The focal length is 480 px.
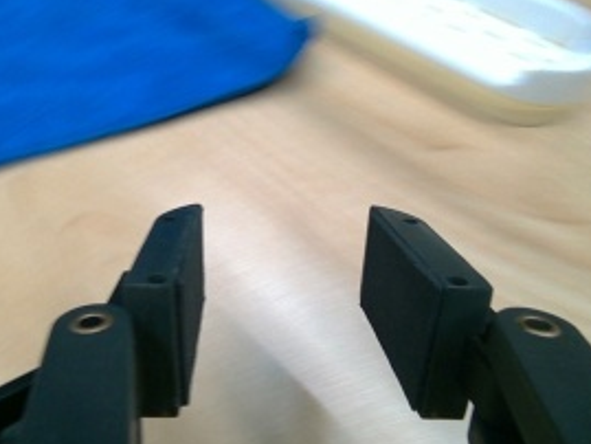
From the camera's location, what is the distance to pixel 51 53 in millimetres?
224

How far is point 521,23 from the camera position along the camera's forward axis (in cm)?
26.7

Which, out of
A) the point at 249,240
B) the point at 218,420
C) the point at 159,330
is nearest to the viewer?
the point at 159,330

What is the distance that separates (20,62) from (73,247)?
0.402 ft

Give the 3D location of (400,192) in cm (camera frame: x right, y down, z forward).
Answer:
(3.9, -1.1, 18.7)

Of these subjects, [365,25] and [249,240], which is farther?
[365,25]

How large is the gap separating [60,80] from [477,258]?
0.634 ft

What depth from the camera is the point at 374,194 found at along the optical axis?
0.607 feet

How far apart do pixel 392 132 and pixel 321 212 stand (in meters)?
0.06

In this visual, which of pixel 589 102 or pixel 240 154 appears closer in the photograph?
pixel 240 154

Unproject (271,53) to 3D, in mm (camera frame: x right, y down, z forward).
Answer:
(-12, -82, 233)

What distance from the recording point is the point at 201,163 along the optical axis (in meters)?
0.18

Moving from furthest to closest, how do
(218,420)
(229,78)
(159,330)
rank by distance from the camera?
(229,78) > (218,420) > (159,330)

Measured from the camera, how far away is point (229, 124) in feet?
0.66

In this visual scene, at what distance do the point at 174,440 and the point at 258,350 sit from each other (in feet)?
0.11

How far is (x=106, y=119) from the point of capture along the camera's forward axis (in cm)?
19.7

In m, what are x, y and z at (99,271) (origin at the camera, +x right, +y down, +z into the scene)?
(-0.064, 0.016, 0.150)

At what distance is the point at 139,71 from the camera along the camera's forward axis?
22.0 cm

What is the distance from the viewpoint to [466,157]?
8.01 inches

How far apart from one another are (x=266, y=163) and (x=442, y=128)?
3.14 inches

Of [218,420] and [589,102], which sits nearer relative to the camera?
[218,420]

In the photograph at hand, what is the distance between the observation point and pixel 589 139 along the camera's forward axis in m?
0.22

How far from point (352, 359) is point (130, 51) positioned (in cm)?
18.1
